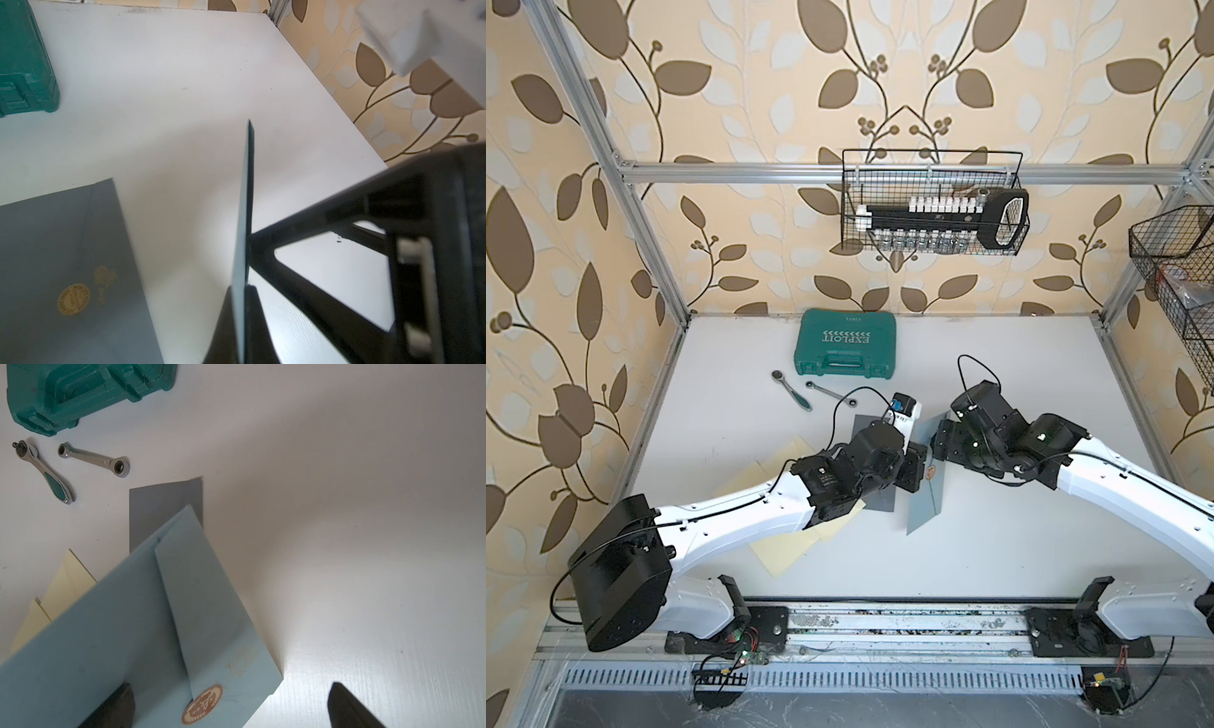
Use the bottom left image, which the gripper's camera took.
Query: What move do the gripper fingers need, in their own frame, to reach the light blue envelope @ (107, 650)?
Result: 4.3 centimeters left, 2.6 centimeters up and 0.2 centimeters back.
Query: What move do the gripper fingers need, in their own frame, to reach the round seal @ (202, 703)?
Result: 1.7 centimeters left, 5.5 centimeters down and 3.6 centimeters forward.
